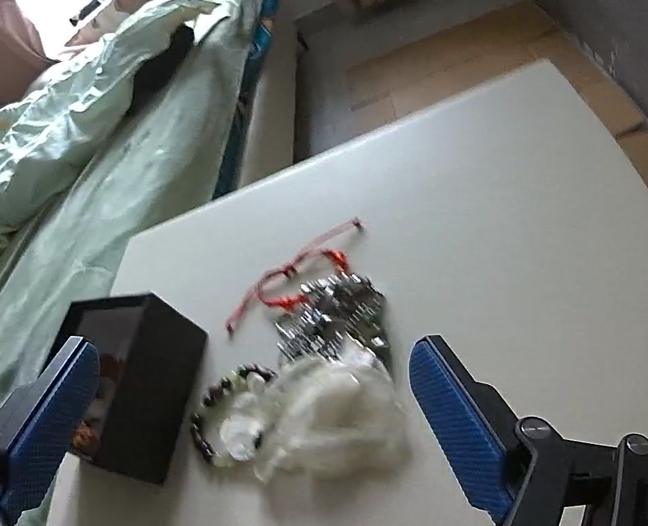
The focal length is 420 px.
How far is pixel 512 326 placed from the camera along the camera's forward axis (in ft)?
0.617

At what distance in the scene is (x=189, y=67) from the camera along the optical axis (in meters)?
0.724

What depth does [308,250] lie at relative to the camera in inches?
11.30

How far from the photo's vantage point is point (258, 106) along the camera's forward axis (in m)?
0.875

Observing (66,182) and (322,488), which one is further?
(66,182)

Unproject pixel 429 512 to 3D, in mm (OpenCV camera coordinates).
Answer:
(51, 110, 157)

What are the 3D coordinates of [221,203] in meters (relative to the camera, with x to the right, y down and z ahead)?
(-0.094, -0.055, 0.374)

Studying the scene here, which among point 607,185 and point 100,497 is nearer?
point 607,185

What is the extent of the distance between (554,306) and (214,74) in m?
0.748

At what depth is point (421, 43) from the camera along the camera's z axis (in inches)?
46.25

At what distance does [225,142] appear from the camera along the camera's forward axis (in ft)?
2.304

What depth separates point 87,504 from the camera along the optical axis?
23.5cm

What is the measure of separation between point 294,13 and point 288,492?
1766 millimetres

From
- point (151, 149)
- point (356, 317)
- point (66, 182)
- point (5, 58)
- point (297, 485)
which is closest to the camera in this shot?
point (297, 485)

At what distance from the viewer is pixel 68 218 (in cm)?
57.2

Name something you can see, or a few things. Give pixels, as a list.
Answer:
- dark bead bracelet [226, 405]
- red cord bracelet [291, 279]

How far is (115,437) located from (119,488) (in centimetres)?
7.1

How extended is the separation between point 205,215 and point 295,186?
0.323 feet
